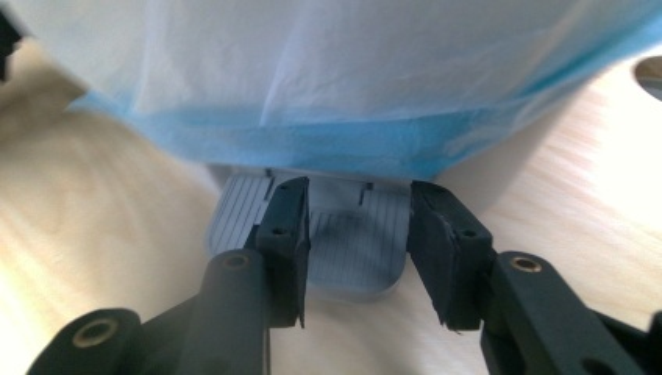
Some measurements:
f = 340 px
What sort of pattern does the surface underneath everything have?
A light wood grain.
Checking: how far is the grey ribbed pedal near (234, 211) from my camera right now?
13.3cm
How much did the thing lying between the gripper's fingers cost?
Can't tell from the photo.
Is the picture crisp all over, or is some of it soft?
Some of it is blurry.
